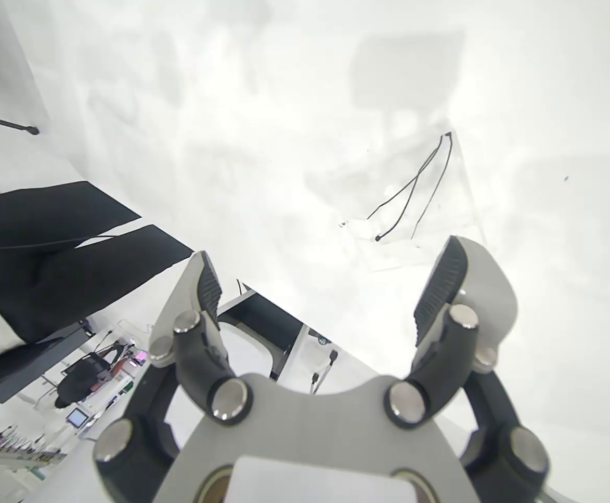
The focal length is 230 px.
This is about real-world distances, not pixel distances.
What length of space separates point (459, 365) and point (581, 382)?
0.294 m

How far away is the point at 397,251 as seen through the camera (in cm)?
22.6

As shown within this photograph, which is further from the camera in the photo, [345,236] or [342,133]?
[345,236]

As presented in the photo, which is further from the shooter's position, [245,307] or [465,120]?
[245,307]

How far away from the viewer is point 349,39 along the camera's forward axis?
5.91 inches

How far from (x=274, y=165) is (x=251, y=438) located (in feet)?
0.719

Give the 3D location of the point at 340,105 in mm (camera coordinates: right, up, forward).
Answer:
(29, 117, 176)

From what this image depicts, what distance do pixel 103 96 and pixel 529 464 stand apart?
441 mm

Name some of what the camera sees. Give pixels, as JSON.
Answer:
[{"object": "clear bag", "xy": [436, 250]}]

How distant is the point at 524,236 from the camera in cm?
16.9

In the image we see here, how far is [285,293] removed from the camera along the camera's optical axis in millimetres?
348

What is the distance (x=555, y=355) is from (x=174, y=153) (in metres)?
0.461

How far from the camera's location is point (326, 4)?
14.6 centimetres

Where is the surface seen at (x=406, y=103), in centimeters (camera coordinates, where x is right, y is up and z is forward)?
(7.4, 10.8, 15.6)

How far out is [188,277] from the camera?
10.1 cm

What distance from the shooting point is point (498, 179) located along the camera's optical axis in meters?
0.156

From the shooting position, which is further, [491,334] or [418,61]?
[418,61]

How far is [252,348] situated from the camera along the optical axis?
1.475ft
